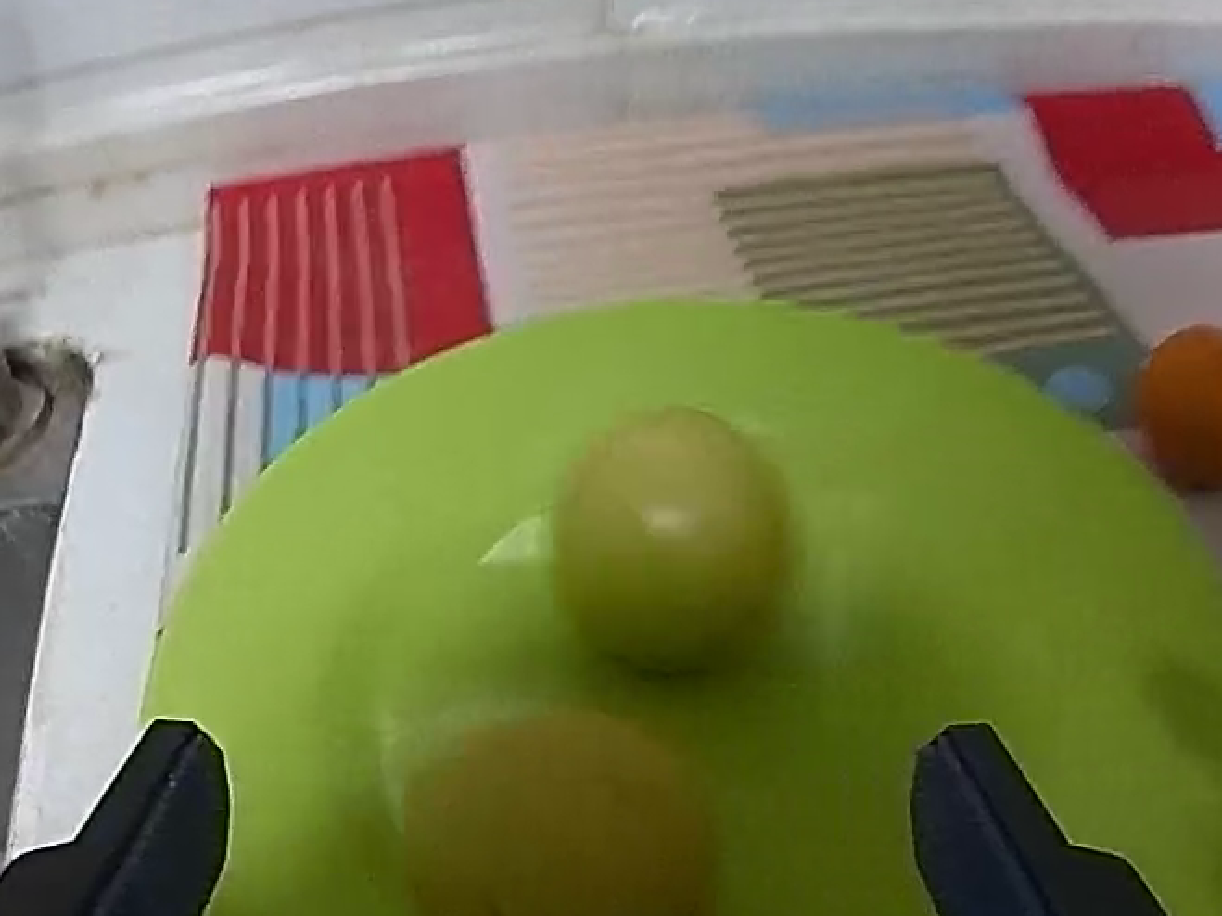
A caption banner slides in from one edge of the photo. From which edge, top or bottom, must it come to cover the duller apple near 560,890 before the brighter apple near 672,538?
Bottom.
Scanning this photo from top to bottom, which do you reach first, the brighter apple near 672,538 or the duller apple near 560,890?
The brighter apple.
